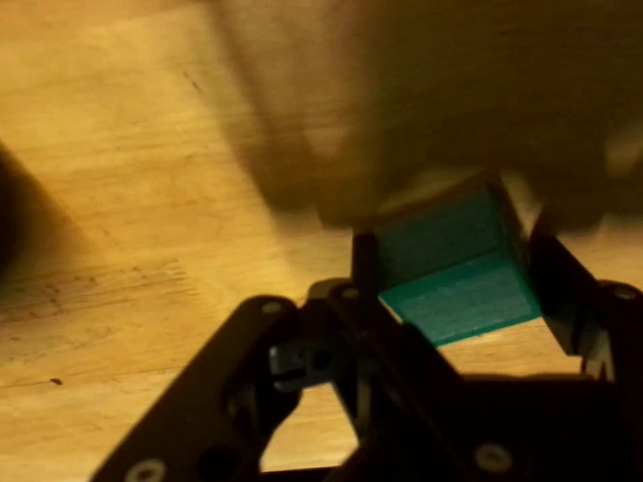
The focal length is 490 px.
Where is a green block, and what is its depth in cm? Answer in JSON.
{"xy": [465, 298], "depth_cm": 14.2}
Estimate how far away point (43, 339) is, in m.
0.20
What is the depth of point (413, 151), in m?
0.14
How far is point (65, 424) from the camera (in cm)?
25.6
